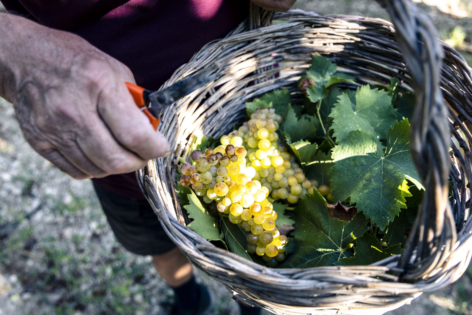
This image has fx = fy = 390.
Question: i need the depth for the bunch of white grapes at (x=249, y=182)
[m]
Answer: Roughly 0.468 metres from the viewpoint.

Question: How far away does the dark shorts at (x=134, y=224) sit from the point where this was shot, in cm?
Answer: About 67.0 centimetres from the camera.

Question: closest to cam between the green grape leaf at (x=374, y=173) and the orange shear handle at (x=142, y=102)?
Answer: The orange shear handle, by the look of it.

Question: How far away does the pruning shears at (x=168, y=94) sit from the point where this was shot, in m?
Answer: 0.400 metres from the camera.

